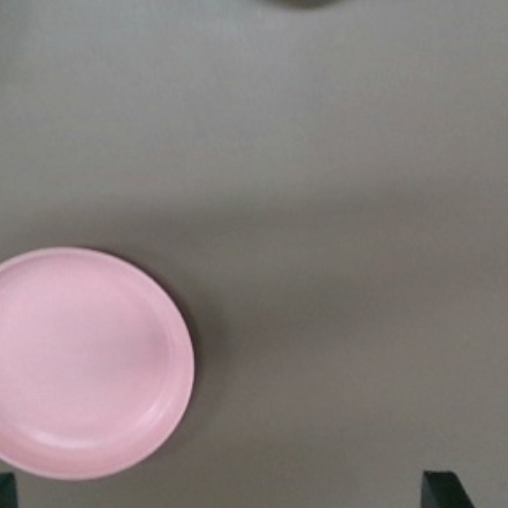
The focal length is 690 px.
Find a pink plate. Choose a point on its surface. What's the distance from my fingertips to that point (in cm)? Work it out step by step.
Where the fingertips would meet: pixel (221, 486), depth ≈ 16.4 cm
Pink plate: pixel (69, 348), depth ≈ 56.9 cm
Forward = object depth − fingertip depth = 56.9 − 16.4 = 40.5 cm
Right of the fingertips ≈ -15.2 cm
Down from the fingertips ≈ 3.8 cm
Distance = √(forward² + right² + down²) = √(40.5² + (-15.2)² + 3.8²) = 43.4 cm
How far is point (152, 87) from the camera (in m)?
0.534
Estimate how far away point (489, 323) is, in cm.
59.2
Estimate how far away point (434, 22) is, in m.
0.538
